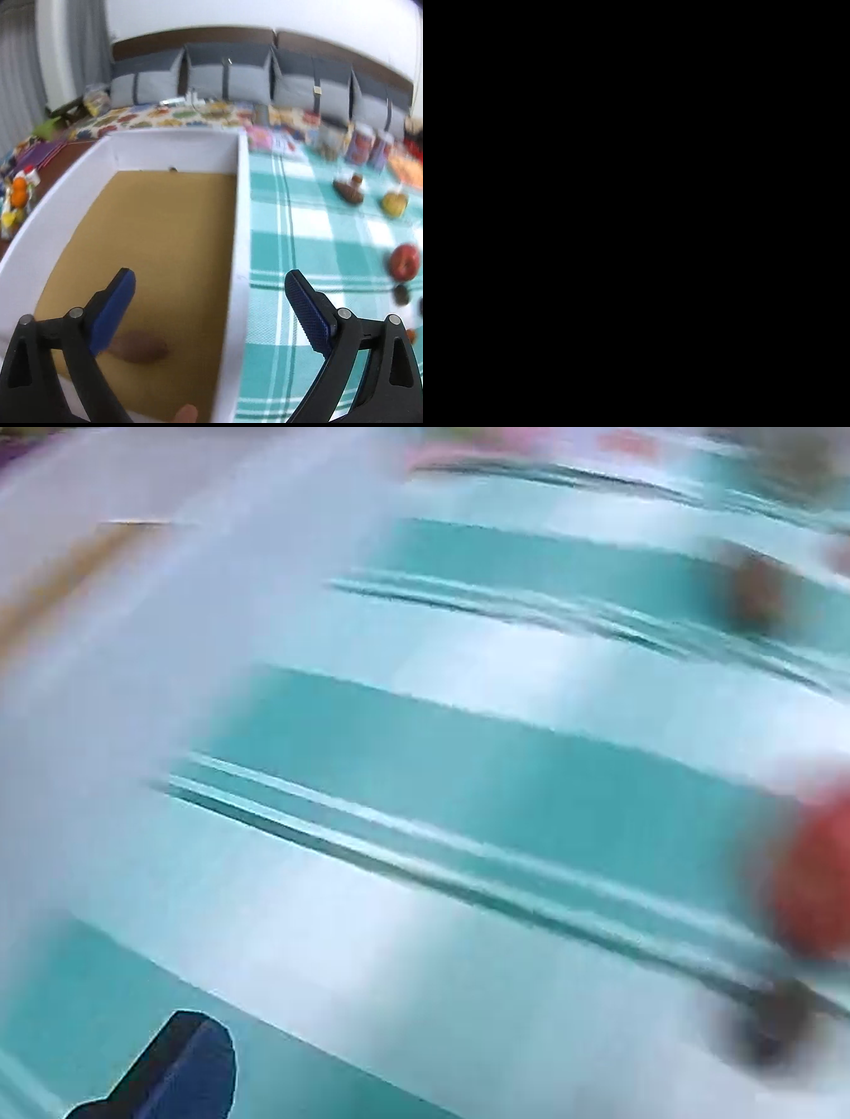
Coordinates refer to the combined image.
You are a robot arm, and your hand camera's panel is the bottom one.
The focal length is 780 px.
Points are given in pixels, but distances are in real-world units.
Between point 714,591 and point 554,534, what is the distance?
0.124 meters

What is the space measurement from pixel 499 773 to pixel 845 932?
0.170 meters

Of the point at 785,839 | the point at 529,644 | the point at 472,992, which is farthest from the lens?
the point at 529,644

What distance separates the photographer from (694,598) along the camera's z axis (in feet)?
1.359

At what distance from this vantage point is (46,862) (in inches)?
12.36

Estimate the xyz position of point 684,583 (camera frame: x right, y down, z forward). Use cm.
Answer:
(14.9, -11.2, 42.7)

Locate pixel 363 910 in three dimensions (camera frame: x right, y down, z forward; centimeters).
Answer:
(-2.5, 5.4, 30.5)

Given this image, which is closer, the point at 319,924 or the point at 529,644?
the point at 319,924

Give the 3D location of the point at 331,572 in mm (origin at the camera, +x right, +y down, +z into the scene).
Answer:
(-59, -121, 460)

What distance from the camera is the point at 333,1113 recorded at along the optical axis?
0.803ft

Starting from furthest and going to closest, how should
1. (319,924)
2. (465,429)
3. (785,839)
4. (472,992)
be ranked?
(465,429)
(319,924)
(472,992)
(785,839)

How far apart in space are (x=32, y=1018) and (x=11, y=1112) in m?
0.044

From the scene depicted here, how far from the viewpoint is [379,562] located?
19.75 inches

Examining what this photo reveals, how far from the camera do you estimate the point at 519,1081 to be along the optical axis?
0.792ft

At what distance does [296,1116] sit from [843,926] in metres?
0.191

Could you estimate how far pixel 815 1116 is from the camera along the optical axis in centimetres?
20.9

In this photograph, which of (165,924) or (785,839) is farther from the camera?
(165,924)

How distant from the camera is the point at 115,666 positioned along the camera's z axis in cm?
32.8

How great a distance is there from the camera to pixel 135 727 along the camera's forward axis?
0.348 metres

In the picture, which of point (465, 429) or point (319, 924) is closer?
point (319, 924)

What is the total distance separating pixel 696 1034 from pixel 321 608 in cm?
32.6

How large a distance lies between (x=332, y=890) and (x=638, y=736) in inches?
6.00

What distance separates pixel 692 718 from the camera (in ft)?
1.135
